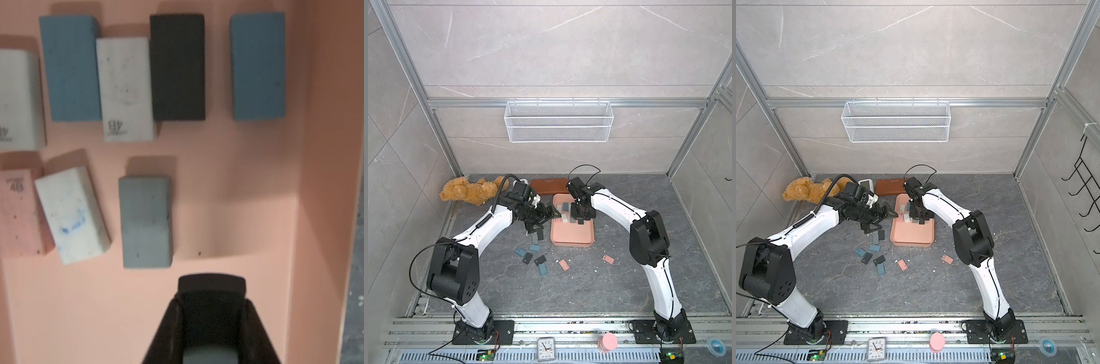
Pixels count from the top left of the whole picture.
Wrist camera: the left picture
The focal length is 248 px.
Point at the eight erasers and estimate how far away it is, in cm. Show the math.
Pixel: (72, 71)
Endpoints: (45, 69), (97, 67)
Size in pixels = sqrt((97 - 45)**2 + (69 - 67)**2) = 52 px
True size ~ 2.4 cm
Depth = focal length * true size / size in pixels = 248 * 2.4 / 52 = 11.4 cm
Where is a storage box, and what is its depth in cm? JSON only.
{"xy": [102, 312], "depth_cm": 14.9}
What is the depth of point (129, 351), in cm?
15.3
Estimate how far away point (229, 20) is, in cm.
11.5
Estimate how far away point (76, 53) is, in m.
0.115
